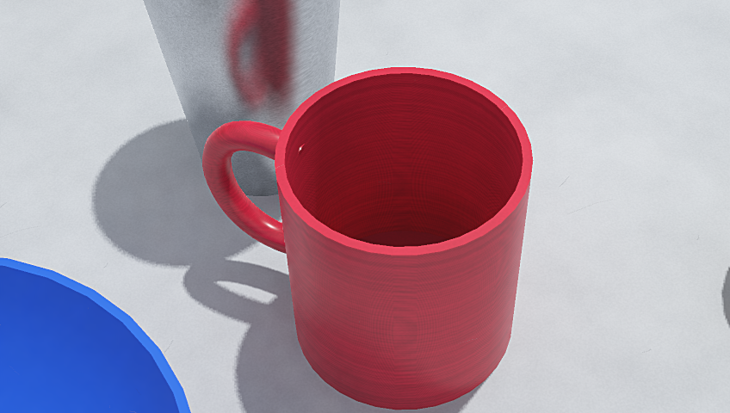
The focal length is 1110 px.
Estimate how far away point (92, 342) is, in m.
0.346
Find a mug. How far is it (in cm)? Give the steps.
Pixel: (392, 192)
Endpoints: (337, 81), (459, 396)
Span in the image = sqrt((459 - 337)^2 + (396 - 81)^2) = 338 px
Actual span: about 11.3 cm
Distance = focal length * actual span / span in the image = 1110 * 11.3 / 338 = 37.1 cm
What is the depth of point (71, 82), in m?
0.487
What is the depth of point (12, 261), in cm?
34.9
